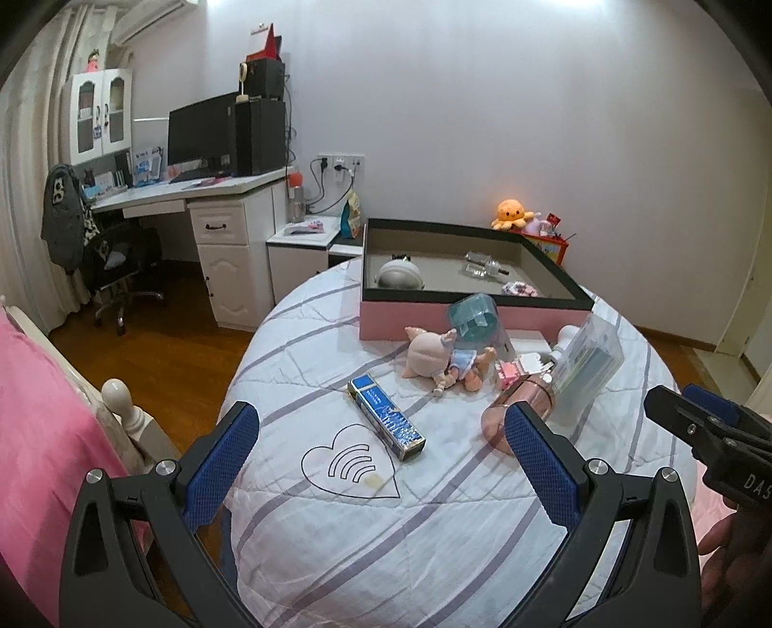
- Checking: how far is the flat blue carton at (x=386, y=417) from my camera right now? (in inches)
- About 8 inches.
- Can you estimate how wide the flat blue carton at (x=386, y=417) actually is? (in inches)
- About 1 inch.
